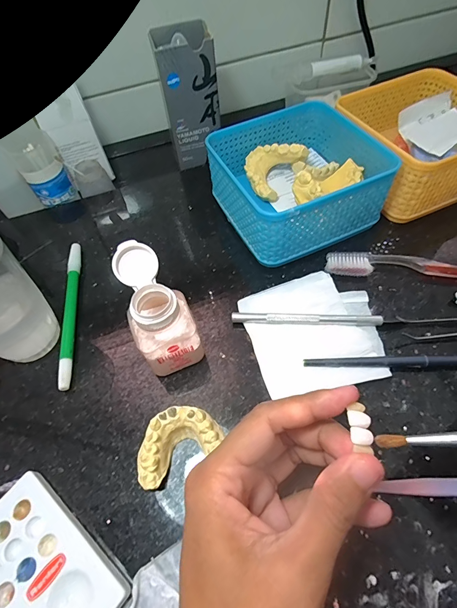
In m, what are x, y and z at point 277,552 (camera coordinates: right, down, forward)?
(0.019, 0.098, 0.129)

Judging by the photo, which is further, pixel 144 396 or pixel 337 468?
pixel 144 396

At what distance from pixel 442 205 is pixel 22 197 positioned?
43.2cm

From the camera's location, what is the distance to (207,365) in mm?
248

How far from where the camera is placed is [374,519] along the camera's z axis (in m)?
0.148

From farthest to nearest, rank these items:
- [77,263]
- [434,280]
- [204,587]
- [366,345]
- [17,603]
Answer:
1. [77,263]
2. [434,280]
3. [366,345]
4. [17,603]
5. [204,587]

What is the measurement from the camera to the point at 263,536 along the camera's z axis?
13.8cm

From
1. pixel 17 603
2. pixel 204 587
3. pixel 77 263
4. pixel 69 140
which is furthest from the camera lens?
pixel 69 140

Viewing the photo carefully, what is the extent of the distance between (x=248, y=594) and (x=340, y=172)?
31.2 centimetres

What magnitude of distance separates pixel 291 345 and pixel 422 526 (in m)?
0.130

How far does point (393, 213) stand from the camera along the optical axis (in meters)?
0.306

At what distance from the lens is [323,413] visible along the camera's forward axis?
15.3 cm

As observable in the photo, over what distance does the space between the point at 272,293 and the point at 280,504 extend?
14.8cm

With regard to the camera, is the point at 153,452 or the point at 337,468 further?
the point at 153,452

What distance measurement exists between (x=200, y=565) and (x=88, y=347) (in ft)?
0.594

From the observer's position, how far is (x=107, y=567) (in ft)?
0.582

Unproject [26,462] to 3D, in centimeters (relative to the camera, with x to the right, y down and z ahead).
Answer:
(-13.5, 10.6, 21.8)

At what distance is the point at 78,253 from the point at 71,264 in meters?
0.016

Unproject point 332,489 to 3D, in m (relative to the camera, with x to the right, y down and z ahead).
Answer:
(0.044, 0.078, 0.137)

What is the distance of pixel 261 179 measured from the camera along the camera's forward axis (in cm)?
32.5

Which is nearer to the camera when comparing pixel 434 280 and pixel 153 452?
pixel 153 452

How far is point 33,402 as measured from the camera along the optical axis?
0.791 ft

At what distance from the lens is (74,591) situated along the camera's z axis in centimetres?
17.2
